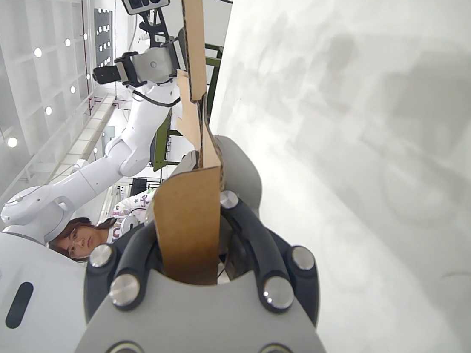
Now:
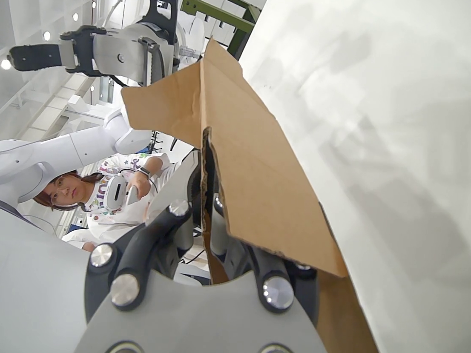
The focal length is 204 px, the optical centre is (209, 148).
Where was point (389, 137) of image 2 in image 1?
[316, 95]
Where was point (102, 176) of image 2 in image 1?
[115, 220]
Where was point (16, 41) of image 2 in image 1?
[20, 120]
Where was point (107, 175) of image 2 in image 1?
[119, 218]
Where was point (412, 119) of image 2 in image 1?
[324, 77]
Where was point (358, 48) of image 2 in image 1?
[286, 47]
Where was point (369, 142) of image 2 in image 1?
[307, 103]
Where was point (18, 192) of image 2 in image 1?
[44, 230]
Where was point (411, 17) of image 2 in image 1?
[308, 15]
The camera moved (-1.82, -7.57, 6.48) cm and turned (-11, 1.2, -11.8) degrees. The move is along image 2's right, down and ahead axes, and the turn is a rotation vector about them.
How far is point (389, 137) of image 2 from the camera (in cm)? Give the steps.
Same point in image 1: (316, 95)
Lens distortion: too large to triangulate
Depth ≈ 17.4 cm
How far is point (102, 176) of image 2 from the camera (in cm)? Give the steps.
Same point in image 1: (115, 220)
Lens distortion: small
With the camera's turn undone = (115, 220) rotated by (11, -1.2, 11.8) degrees = (105, 159)
Disparity in y = 159 - 176 = -17 px
Pixels from centre = 159 - 148 = 11 px
Depth = (focal length * move down - pixels from centre * move ahead) / disparity = (204 * (-7.57) - 11 * 6.48) / (-17) = (-1544.28 - 71.28) / (-17) = -1615.56 / (-17) = 95.0 cm
